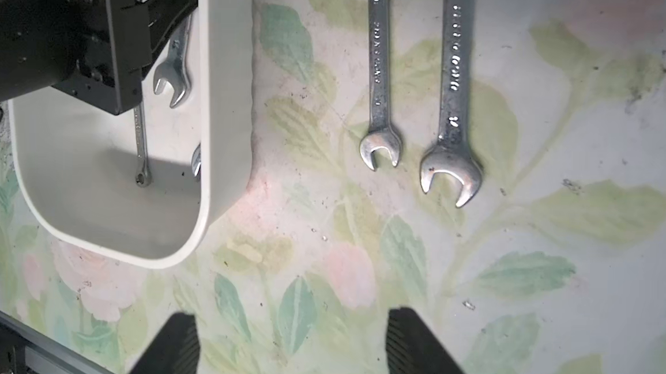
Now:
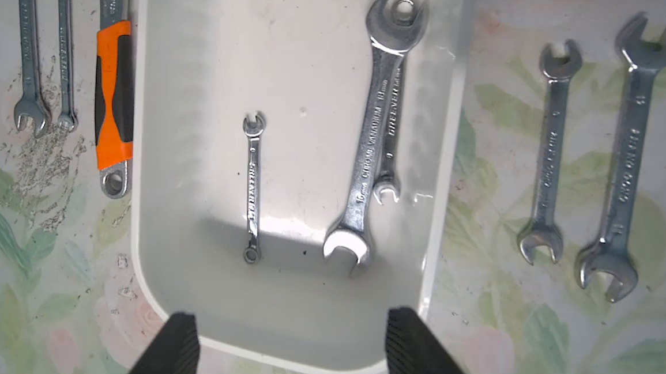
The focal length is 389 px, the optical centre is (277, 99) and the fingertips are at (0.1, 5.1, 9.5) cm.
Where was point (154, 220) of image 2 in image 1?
[42, 154]
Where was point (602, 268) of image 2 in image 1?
[440, 168]
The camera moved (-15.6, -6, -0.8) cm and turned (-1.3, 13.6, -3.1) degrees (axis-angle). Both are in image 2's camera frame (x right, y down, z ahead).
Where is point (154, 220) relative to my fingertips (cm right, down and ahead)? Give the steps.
Match in image 1: (42, 154)
Lens distortion: small
Corrected for the turn = (42, 154) rotated by (1.3, -13.6, 3.1) degrees = (-111, 137)
Shift in x = -111 - 154 = -265 px
Pixels from centre = -111 - 277 = -388 px
Depth = (focal length * move right - pixels from centre * move ahead) / shift = (389 * (-15.6) - (-388) * (-0.8)) / (-265) = (-6068.4 - 310.4) / (-265) = -6378.8 / (-265) = 24.1 cm
Right of the camera: about -7.7 cm
Down from the camera: about 7.0 cm
Offset = (right, down, depth) - fingertips = (-7.7, 7.0, 24.1) - (0.1, 5.1, 9.5) = (-7.8, 1.9, 14.6) cm
Would closing now pinch that exact spot? no
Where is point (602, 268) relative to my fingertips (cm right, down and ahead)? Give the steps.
Match in image 1: (440, 168)
Lens distortion: small
Corrected for the turn = (440, 168) rotated by (1.3, -13.6, 3.1) degrees = (336, 160)
Shift in x = 336 - 602 = -266 px
Pixels from centre = 336 - 277 = 59 px
Depth = (focal length * move right - pixels from centre * move ahead) / shift = (389 * (-15.6) - 59 * (-0.8)) / (-266) = (-6068.4 - (-47.2)) / (-266) = -6021.2 / (-266) = 22.6 cm
Right of the camera: about 18.9 cm
Down from the camera: about 9.2 cm
Offset = (right, down, depth) - fingertips = (18.9, 9.2, 22.6) - (0.1, 5.1, 9.5) = (18.8, 4.1, 13.1) cm
Would closing now pinch that exact spot? no
